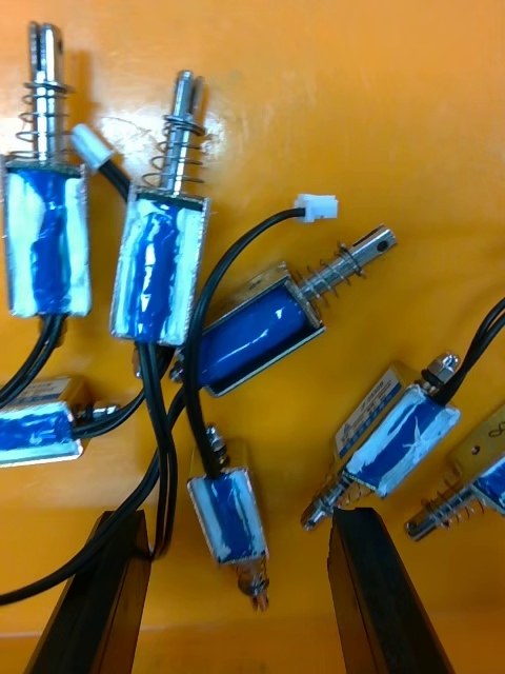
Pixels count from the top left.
<question>Range to point [98, 273]? A rough figure will do.</question>
<answer>10 cm.</answer>
<question>Give me the depth of point [433, 375]. A rough figure will do.</question>
<answer>10 cm.</answer>
<question>camera to point [125, 90] distance pls
A rough figure will do.</question>
<answer>8 cm.</answer>
<question>what is distance of point [129, 455] to the camera
A rough figure will do.</question>
<answer>11 cm.</answer>
<question>Tell me how far into the scene point [290, 132] sits, measured from the camera. A rough figure will do.</question>
<answer>9 cm.</answer>
